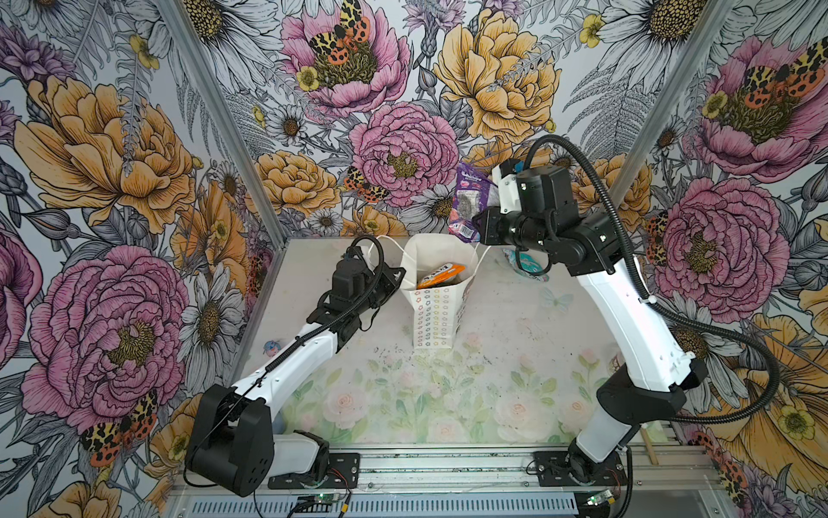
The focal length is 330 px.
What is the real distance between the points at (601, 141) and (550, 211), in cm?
70.7
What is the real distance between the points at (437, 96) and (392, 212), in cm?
42.4
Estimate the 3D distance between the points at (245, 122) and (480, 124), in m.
0.672
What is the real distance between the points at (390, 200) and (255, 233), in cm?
47.2
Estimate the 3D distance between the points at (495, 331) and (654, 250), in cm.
51.7
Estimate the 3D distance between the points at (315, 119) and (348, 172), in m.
0.180
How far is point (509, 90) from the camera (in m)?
0.878
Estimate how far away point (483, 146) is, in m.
0.999
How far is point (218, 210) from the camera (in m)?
0.905
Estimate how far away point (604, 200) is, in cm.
38.4
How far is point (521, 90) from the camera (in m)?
0.878
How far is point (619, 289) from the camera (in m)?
0.414
